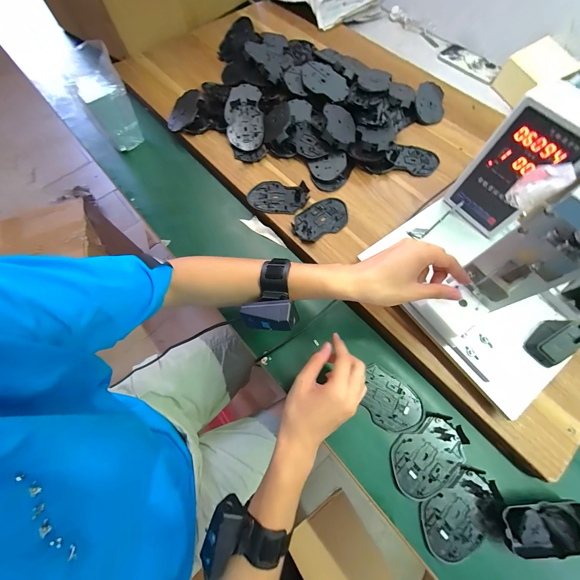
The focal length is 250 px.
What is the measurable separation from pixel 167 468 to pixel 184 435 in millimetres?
68

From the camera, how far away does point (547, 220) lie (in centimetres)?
23.6

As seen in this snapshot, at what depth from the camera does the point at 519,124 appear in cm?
32.6

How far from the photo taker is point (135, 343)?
1.18 metres

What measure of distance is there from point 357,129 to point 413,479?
2.045ft

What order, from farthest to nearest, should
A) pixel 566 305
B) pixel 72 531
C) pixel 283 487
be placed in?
pixel 566 305 → pixel 283 487 → pixel 72 531

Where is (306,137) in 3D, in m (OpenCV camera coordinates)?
(0.034, -0.318, 0.526)

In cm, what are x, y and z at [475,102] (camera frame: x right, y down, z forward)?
(45.7, -46.2, 62.3)

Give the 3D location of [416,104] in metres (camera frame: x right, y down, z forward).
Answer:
(0.287, -0.420, 0.574)

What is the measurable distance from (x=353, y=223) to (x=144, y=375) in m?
0.53

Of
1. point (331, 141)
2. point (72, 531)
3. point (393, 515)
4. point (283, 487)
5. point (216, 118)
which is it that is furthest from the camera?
point (216, 118)

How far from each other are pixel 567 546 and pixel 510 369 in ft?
0.68

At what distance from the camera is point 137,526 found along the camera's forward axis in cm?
31.2

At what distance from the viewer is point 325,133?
0.49 meters

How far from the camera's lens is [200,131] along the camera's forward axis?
545mm

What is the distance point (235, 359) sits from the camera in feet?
1.92

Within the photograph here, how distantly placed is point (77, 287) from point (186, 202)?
324mm

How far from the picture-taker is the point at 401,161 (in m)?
0.52

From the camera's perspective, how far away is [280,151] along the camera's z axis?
0.52 metres

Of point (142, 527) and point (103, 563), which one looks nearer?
point (103, 563)

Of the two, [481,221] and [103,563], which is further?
[481,221]

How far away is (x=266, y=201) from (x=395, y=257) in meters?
0.29
